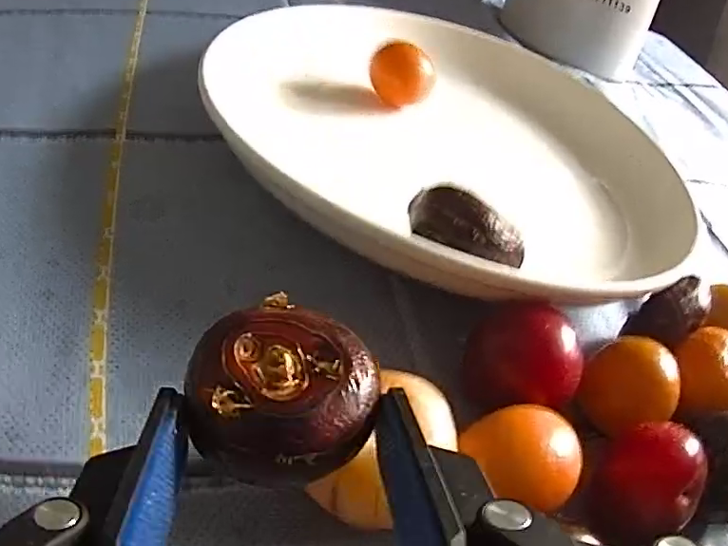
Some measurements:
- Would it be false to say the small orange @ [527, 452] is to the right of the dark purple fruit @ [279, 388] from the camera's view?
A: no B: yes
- A
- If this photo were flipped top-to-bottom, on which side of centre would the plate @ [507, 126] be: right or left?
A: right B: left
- A
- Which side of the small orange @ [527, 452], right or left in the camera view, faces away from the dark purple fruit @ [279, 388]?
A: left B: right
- B
